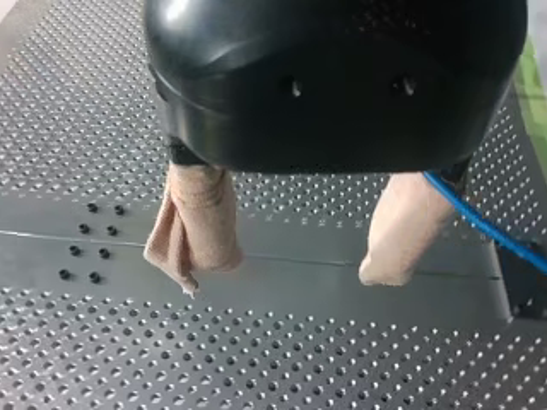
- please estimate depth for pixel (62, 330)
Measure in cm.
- 49 centimeters
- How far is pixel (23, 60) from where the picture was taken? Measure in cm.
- 77 centimeters
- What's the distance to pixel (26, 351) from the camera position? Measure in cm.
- 47 centimeters
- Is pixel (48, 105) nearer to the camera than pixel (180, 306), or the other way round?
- pixel (180, 306)
